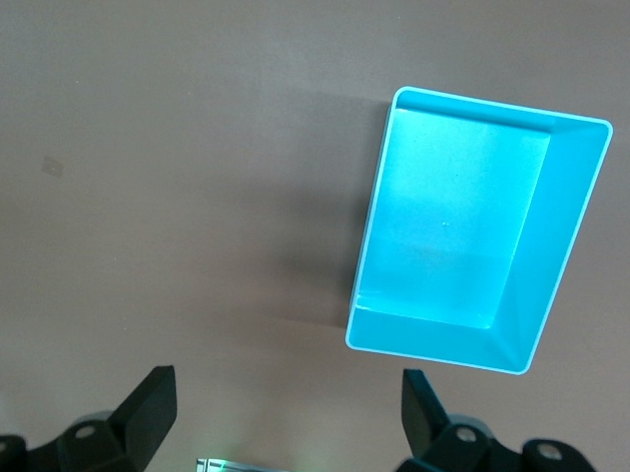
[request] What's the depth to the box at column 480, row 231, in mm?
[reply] The depth is 547 mm.
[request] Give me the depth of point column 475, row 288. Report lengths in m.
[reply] I'd estimate 0.570 m.
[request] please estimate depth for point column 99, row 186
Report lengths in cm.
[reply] Approximately 55.2 cm.
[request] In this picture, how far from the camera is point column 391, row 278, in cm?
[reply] Close to 57.2 cm.
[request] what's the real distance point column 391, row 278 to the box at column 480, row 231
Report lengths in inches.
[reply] Roughly 5.6 in in a straight line.
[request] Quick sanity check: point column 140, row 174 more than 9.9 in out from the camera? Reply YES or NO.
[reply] YES
